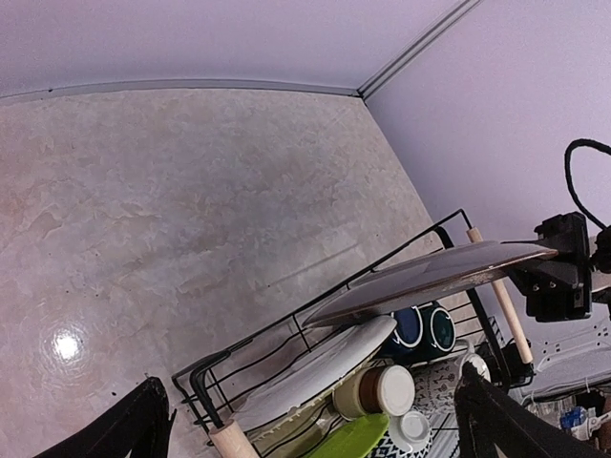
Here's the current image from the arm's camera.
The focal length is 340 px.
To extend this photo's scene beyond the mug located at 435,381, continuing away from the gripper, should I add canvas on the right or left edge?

right

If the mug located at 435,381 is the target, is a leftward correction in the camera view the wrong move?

yes

